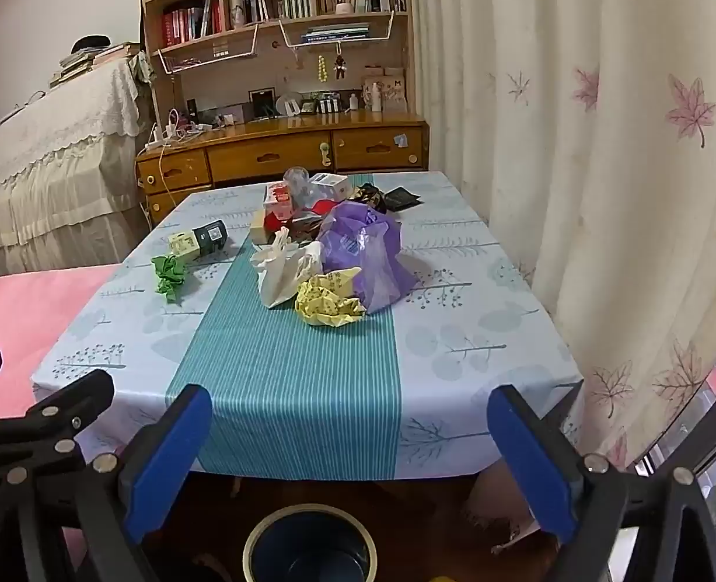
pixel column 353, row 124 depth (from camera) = 1.195 metres
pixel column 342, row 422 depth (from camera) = 0.309 metres
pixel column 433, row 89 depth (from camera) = 1.020 metres
